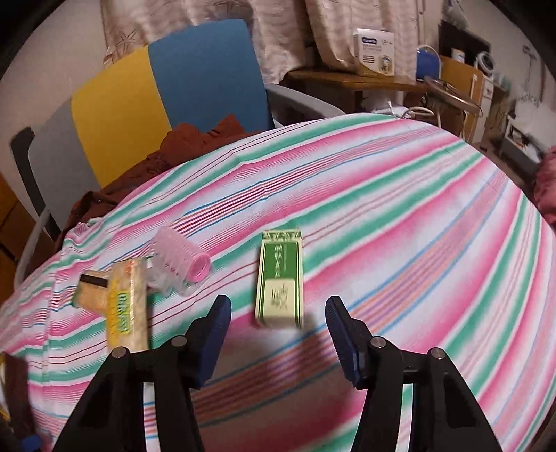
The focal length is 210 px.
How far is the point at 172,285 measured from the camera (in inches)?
6.56

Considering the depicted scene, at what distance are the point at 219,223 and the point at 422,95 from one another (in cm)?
107.3

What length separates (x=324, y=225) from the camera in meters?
0.200

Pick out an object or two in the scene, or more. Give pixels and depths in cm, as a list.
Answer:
- long cracker packet (128,307): 13.2 cm
- cluttered side table (342,80): 54.4 cm
- striped tablecloth (400,215): 19.5 cm
- pink hair roller (180,266): 16.3 cm

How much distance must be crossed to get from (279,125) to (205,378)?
2.934 ft

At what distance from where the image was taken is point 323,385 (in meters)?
0.118

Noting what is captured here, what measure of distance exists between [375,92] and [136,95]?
0.897m

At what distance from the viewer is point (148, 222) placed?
240 mm

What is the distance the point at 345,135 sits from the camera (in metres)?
0.292

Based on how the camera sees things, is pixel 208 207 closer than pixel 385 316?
No

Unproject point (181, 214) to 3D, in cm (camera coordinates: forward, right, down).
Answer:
(23.7, -11.4, -3.5)

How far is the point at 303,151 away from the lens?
27.6cm

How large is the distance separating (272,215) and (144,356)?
0.578ft

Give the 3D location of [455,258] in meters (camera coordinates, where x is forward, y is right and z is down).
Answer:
(0.154, 0.174, 0.015)

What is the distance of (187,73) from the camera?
0.525 m

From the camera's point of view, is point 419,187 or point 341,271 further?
point 419,187

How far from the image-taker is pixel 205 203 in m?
0.242

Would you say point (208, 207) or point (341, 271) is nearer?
point (341, 271)
